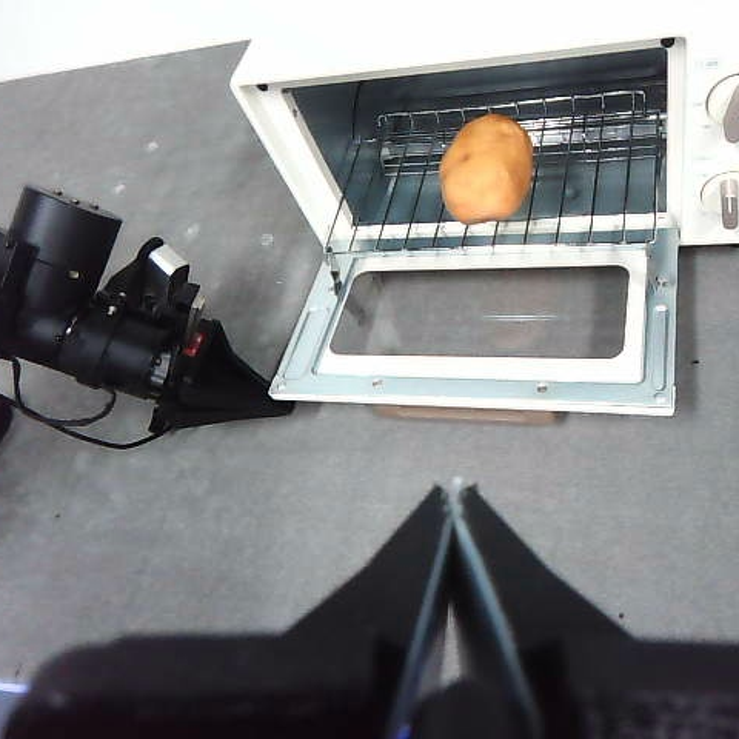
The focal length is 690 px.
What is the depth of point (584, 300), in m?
0.561
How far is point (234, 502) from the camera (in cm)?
52.7
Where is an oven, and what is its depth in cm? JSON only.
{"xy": [653, 108], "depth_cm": 59.2}
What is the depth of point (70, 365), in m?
0.459
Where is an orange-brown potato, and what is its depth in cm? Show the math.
Location: (485, 168)
Opposite edges: (485, 116), (485, 220)
Apparent span = 220 - 116 = 104 px
Actual span ≈ 7.4 cm
Distance from the camera = focal length · actual span / apparent span = 690 · 7.4 / 104 = 49.1 cm
